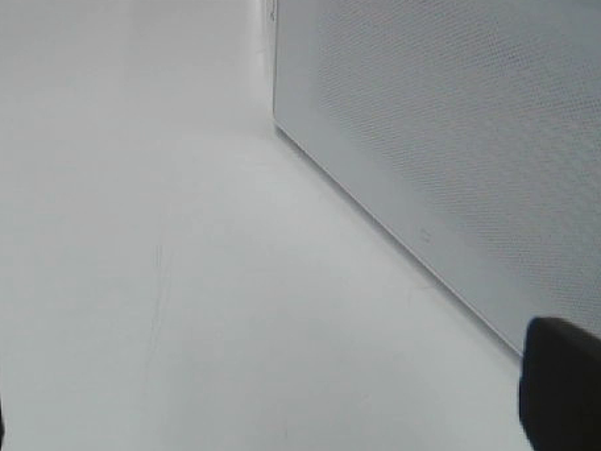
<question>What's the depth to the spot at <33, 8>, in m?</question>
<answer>0.650 m</answer>
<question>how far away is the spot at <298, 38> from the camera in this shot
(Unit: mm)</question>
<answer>457 mm</answer>
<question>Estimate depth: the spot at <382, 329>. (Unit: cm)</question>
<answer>41.8 cm</answer>
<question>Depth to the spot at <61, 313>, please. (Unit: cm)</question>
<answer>41.3 cm</answer>
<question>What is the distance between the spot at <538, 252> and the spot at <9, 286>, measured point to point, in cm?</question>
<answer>32.7 cm</answer>
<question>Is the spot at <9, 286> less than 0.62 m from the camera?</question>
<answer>yes</answer>
